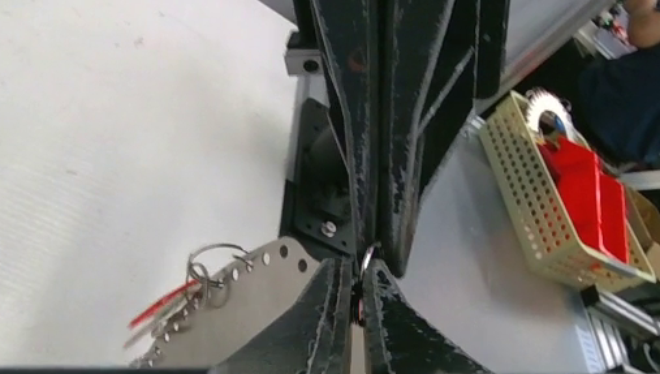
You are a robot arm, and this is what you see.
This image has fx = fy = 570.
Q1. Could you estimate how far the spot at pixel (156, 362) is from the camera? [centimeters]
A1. Close to 35.2 centimeters.

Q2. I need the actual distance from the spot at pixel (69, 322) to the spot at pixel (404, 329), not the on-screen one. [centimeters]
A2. It's about 30.1 centimeters.

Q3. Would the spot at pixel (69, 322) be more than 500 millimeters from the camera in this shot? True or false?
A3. false

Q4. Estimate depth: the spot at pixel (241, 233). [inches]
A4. Around 18.2 inches.

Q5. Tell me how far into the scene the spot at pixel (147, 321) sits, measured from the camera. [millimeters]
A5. 367 millimeters or so.

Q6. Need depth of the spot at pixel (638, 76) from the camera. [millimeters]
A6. About 1531 millimeters from the camera.

